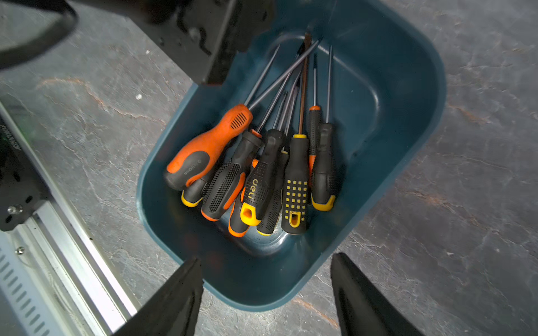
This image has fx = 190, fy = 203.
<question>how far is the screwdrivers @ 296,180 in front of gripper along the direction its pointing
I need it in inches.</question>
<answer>3.9</answer>
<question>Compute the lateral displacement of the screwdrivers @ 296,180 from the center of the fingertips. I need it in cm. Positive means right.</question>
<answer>+2.9</answer>
